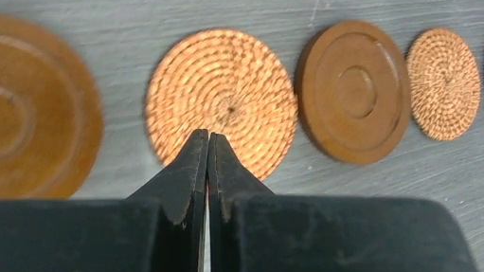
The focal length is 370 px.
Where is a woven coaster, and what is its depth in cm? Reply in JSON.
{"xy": [441, 65], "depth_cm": 32.5}
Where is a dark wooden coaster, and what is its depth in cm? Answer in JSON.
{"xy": [353, 81], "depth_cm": 28.3}
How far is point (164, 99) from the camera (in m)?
0.225
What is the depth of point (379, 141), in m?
0.284
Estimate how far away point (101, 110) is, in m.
0.206
